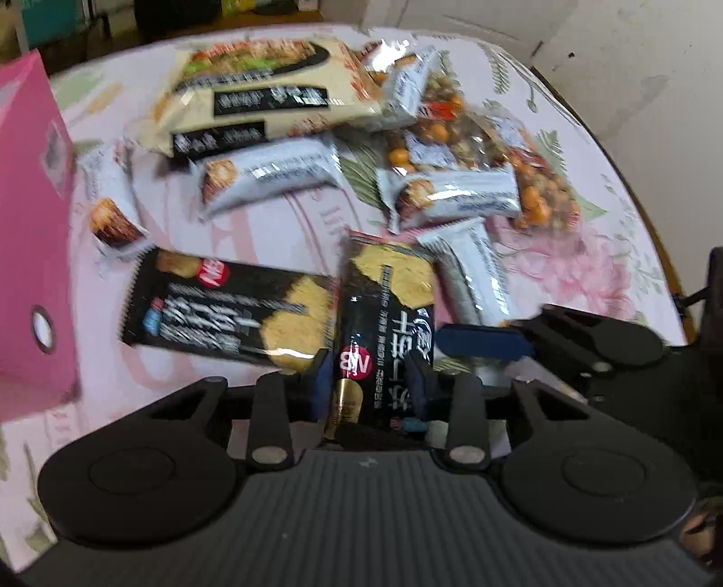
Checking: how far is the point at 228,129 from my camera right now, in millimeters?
~186 mm.
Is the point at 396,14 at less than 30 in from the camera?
Nope.
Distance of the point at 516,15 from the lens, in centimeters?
~102.7 cm.
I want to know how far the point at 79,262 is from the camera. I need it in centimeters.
~16.2 cm.
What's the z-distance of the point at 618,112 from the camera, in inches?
~40.9 in.
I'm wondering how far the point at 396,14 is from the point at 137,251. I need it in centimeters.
~128.9 cm.
